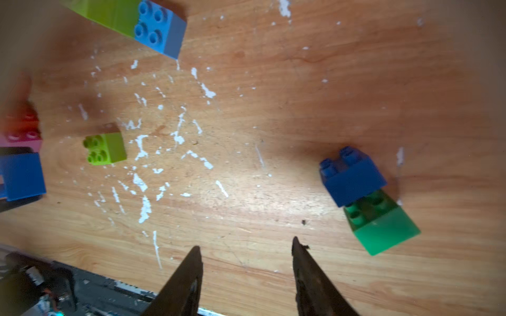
With respect to the fingers, the lime green lego brick at x=115, y=13 is located on the left.
The horizontal offset in the image from the tool tip to the blue brick at x=352, y=178 is 0.07 m to the right.
